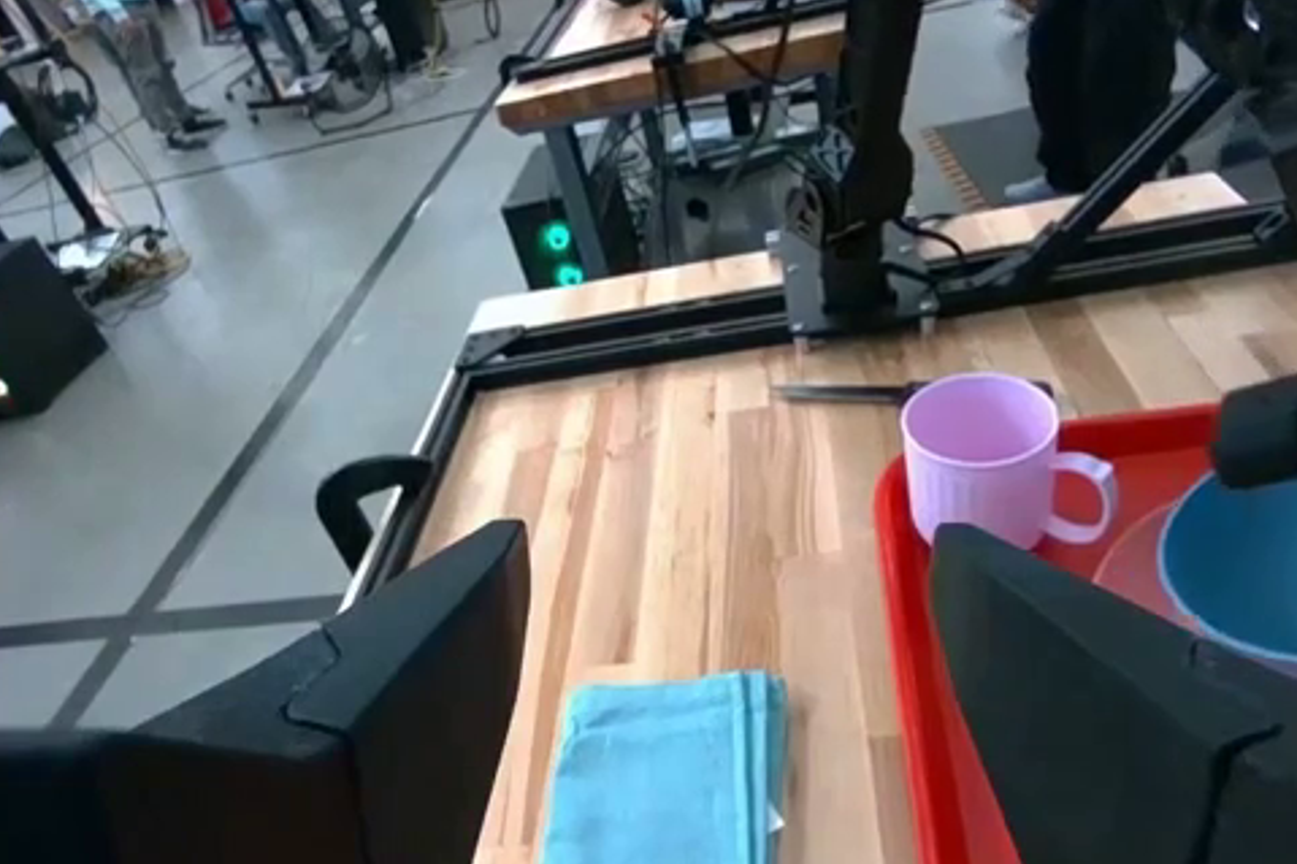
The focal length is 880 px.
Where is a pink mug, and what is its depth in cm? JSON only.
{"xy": [978, 421], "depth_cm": 55.5}
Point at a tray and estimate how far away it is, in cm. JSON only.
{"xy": [1154, 445], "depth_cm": 58.6}
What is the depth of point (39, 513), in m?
2.570
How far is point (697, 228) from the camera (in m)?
2.449
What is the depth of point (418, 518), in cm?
70.0
